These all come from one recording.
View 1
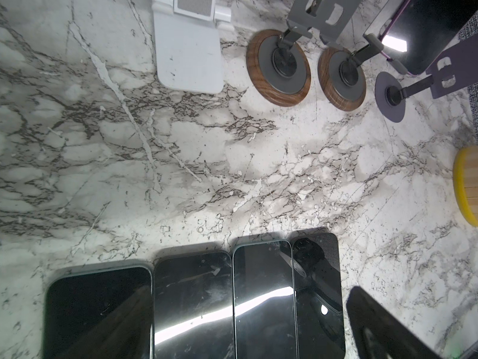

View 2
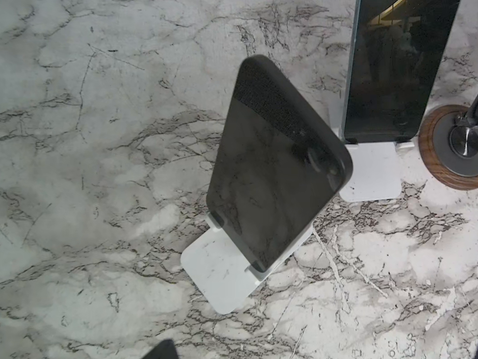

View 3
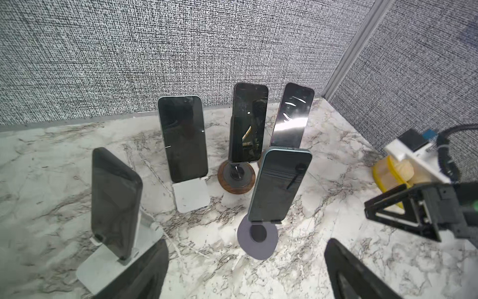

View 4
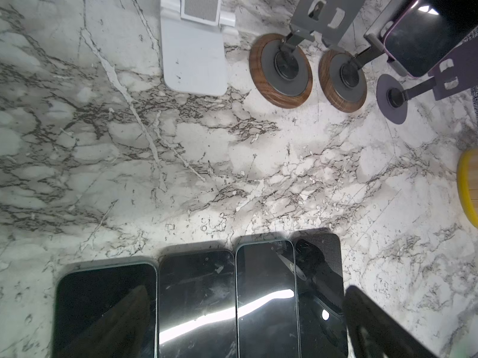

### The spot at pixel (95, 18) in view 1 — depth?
Measured from the camera, the spot at pixel (95, 18) in view 1 is 7.6in away.

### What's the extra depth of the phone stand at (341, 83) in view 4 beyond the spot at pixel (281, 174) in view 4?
Subtracting the depth of the spot at pixel (281, 174) in view 4 from that of the phone stand at (341, 83) in view 4 gives 1.7in.

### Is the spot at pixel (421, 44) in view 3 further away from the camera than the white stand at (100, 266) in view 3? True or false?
True.

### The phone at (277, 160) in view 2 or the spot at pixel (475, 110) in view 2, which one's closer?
Of the spot at pixel (475, 110) in view 2 and the phone at (277, 160) in view 2, the lower depth value goes to the phone at (277, 160) in view 2.

